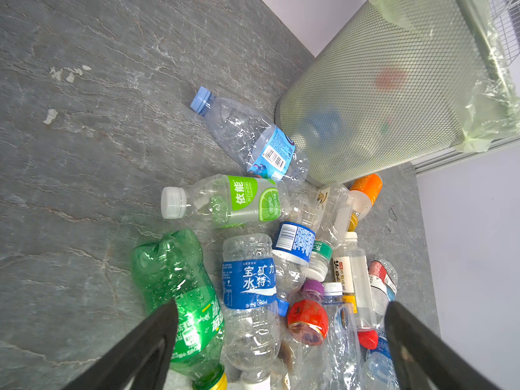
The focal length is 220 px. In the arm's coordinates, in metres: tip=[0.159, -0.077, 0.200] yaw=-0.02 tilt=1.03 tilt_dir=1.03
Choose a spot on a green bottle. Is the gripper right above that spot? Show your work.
Green bottle: at (168, 271)
Going straight down, the gripper lands at: (155, 299)
Gap right in the picture: about -0.007 m (as if seen from straight overhead; perspective puts the point's pixel right of the landing spot)
Gap up in the picture: about 0.024 m
Picture right, in the arm's axes = (cos(yaw), sin(yaw)) = (cos(-0.02), sin(-0.02)) = (1.000, -0.020)
Picture up, in the arm's axes = (-sin(yaw), cos(yaw)) = (0.020, 1.000)
Move = gap right * picture right + gap up * picture up = -0.007 * (1.000, -0.020) + 0.024 * (0.020, 1.000) = (-0.007, 0.024) m
New position = tip + move = (0.159, -0.077) + (-0.007, 0.024) = (0.152, -0.053) m
Distance to move = sqrt((-0.007)^2 + 0.024^2) = 0.025 m
Lined up (within 0.02 m)? 0.025 >= 0.02, so no
